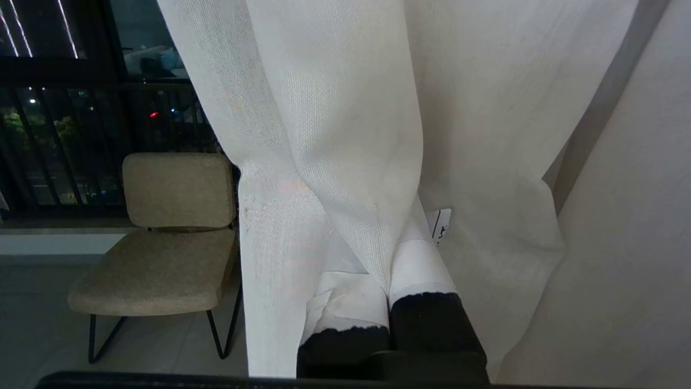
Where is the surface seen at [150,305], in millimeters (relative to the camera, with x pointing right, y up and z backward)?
(-806, -436, -1445)

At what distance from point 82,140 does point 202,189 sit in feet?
2.54

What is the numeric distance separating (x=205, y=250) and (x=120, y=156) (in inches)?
32.55

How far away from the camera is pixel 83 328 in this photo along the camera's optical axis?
175.7 centimetres

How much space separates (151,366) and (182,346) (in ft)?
0.51

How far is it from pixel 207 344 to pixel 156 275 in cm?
43.0

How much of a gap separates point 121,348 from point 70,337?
287 millimetres

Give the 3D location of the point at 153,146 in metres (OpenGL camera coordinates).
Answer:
(-1.094, 0.311, -1.978)

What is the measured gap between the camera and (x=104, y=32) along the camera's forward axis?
1.67m

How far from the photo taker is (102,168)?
2020mm

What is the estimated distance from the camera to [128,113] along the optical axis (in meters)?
1.88

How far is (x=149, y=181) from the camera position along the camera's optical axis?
5.866 ft

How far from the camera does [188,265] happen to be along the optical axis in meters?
1.64

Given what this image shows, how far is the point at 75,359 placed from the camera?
162.5cm

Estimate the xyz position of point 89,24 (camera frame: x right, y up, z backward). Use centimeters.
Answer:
(-121.7, 84.7, -164.4)

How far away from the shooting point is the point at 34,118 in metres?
1.84

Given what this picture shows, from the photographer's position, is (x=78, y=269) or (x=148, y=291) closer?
(x=148, y=291)

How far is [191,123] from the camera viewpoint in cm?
192.9

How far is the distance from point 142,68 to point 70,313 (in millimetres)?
1336
